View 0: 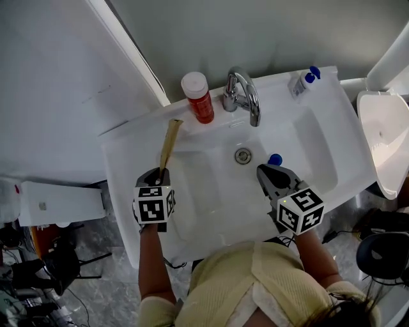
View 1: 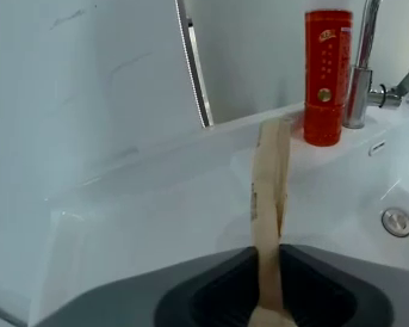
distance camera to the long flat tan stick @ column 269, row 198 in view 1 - 12 cm
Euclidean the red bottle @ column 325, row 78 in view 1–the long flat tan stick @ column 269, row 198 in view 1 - 16 cm
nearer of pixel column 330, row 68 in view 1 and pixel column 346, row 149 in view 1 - pixel column 330, row 68 in view 1
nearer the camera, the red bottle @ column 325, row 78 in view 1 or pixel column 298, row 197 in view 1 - the red bottle @ column 325, row 78 in view 1
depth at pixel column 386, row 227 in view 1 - 20 cm
